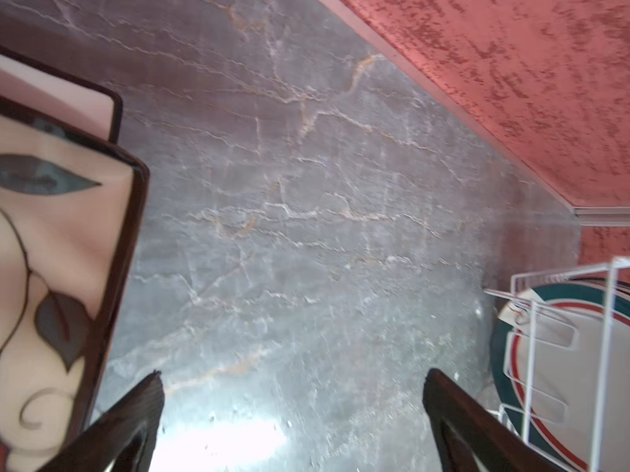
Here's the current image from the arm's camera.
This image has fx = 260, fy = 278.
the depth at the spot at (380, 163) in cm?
24.5

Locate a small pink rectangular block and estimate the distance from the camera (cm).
can't see any small pink rectangular block

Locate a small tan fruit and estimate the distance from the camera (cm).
not in frame

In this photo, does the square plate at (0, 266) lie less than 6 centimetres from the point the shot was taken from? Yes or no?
no

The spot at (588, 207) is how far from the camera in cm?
64.7

